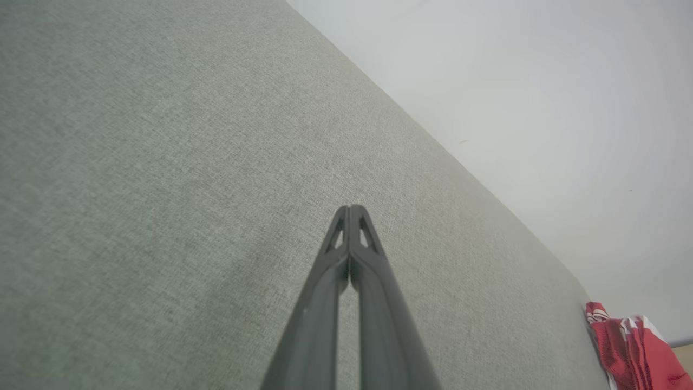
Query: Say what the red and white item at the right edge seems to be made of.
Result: Fabric
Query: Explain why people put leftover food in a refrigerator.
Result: The cold slows the growth of bacteria, so the food stays fresh for longer.
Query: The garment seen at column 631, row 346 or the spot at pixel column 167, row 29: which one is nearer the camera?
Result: spot at pixel column 167, row 29
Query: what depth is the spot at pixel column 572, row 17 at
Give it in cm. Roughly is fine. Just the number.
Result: 44
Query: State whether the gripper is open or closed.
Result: The gripper is closed.
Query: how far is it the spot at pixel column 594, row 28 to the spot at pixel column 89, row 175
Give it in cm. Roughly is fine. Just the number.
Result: 72
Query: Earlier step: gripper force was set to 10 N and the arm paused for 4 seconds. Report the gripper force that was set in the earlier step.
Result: 10 N
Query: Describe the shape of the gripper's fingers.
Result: Long and tapering to narrow tips
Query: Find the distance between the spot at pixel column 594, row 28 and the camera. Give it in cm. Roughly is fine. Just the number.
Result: 44
